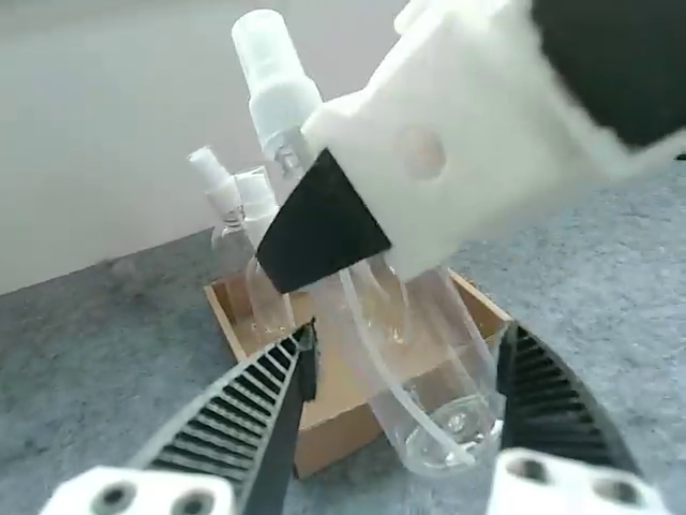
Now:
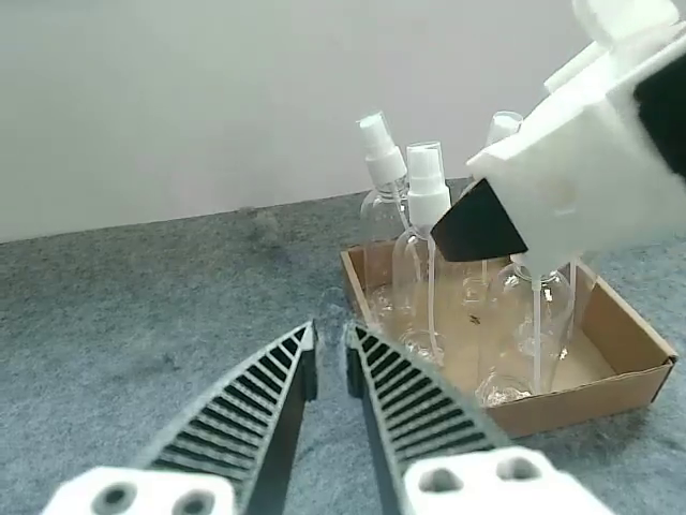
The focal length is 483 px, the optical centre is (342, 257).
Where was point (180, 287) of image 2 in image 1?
[37, 359]
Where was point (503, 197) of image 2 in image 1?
moved
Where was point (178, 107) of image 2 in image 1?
[2, 169]
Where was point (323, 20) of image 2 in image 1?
[145, 61]
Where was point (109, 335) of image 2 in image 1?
out of view
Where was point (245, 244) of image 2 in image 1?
[107, 298]
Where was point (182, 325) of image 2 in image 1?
[42, 401]
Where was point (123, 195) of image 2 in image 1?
out of view
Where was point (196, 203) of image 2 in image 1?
[45, 265]
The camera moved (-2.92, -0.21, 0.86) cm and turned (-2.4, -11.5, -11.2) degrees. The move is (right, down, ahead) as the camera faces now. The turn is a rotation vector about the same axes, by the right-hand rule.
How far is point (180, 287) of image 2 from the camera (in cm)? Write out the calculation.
Same point in image 1: (37, 359)
Lens distortion: small
With the camera's turn undone = (37, 359) rotated by (2.4, 11.5, 11.2) degrees = (149, 283)
Disparity in x = 149 - 180 = -31 px
Pixels from centre = 149 - 342 = -193 px
Depth = (focal length * move right - pixels from centre * move ahead) / disparity = (483 * (-2.92) - (-193) * 0.86) / (-31) = (-1410.36 - (-165.98)) / (-31) = -1244.38 / (-31) = 40.1 cm
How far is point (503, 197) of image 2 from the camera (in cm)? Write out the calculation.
Same point in image 1: it moved, so can't triangulate
Estimated depth ~ 13.3 cm
